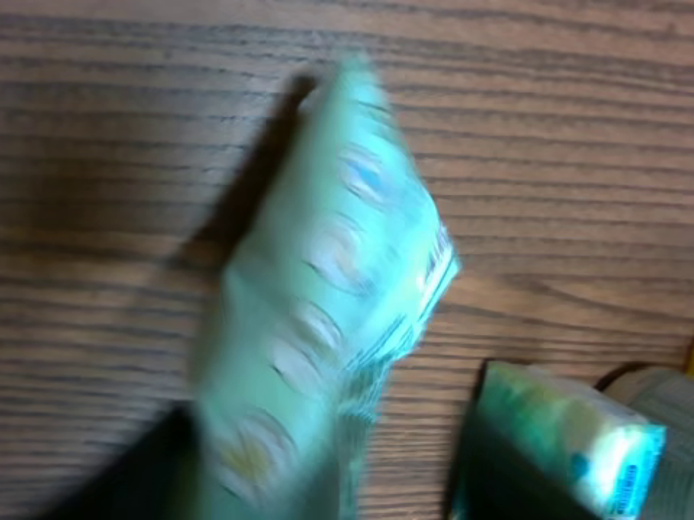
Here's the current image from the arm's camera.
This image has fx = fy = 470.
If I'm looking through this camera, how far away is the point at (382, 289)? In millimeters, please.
~102 mm
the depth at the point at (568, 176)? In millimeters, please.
~180 mm
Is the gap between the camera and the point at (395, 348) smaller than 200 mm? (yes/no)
yes
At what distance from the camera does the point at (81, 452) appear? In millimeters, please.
~132 mm
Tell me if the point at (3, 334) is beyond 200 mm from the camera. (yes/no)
no
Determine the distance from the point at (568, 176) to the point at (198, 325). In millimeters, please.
~143 mm
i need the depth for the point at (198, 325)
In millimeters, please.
~138 mm
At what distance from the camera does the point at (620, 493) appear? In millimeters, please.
~140 mm
